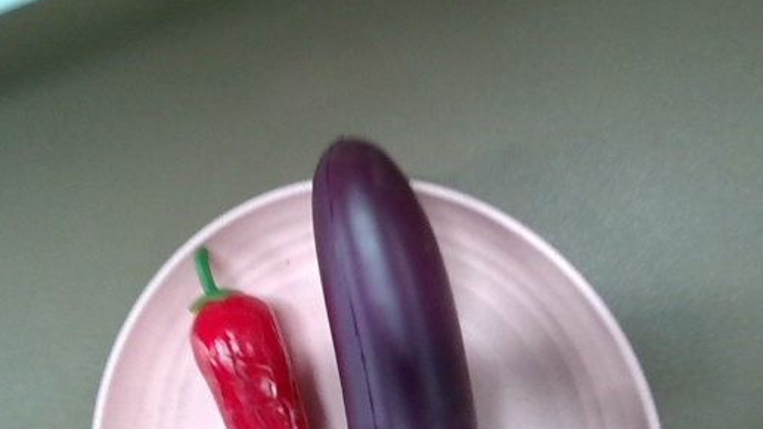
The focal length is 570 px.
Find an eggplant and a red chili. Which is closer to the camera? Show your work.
Eggplant: pixel (381, 269), depth ≈ 15.4 cm
Red chili: pixel (241, 356), depth ≈ 19.4 cm
Comparison: 15.4 < 19.4
Answer: eggplant
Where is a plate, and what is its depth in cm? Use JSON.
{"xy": [565, 409], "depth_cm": 19.5}
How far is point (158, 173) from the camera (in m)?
0.252
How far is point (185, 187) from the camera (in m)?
0.248
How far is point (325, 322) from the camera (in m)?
0.220
